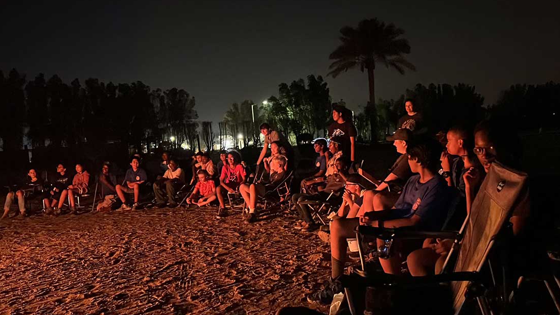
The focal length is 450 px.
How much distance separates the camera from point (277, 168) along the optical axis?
25.5 feet

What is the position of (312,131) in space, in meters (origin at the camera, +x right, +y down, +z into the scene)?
(2.86, -2.30, 39.57)

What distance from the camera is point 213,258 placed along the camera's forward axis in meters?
5.14

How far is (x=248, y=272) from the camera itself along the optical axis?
14.8 ft

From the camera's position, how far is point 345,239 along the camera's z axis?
3606 millimetres

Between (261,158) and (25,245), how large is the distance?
410cm

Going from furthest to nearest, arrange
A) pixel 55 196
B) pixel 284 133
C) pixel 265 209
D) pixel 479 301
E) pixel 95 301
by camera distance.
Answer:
pixel 284 133
pixel 55 196
pixel 265 209
pixel 95 301
pixel 479 301

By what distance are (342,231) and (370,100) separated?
2510 cm

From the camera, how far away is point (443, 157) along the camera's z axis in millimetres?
4306

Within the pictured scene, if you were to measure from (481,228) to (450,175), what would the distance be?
1941 mm

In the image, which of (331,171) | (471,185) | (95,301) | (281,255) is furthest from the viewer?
(331,171)

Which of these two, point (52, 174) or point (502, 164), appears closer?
point (502, 164)

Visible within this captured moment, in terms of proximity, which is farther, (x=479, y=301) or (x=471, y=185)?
(x=471, y=185)

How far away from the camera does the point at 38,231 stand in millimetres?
7708

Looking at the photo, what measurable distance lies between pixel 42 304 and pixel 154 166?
61.6 ft

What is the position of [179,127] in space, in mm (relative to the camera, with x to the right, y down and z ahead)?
(-7274, -2146, 32728)

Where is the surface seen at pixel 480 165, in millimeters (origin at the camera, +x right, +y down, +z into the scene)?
(1478, 60, 3290)

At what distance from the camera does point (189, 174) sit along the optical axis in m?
10.1

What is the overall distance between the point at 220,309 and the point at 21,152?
2711cm

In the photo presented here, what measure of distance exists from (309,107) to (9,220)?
30487 mm

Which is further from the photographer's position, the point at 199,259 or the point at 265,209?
the point at 265,209

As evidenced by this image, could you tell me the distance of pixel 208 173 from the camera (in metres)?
9.04

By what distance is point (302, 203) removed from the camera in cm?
617
